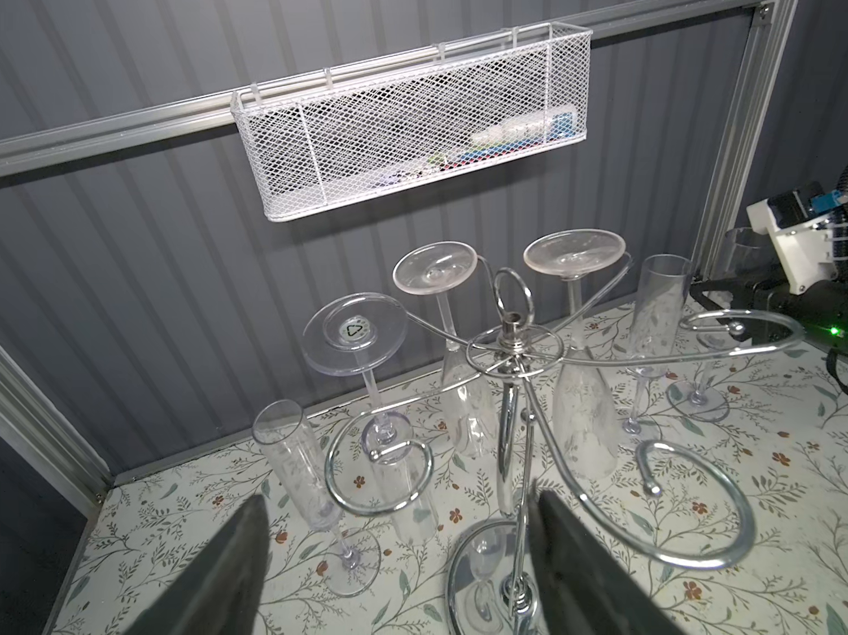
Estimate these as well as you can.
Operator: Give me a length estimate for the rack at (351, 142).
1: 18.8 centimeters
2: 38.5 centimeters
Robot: 2: 38.5 centimeters
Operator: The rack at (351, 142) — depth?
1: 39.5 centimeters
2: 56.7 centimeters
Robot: 1: 39.5 centimeters
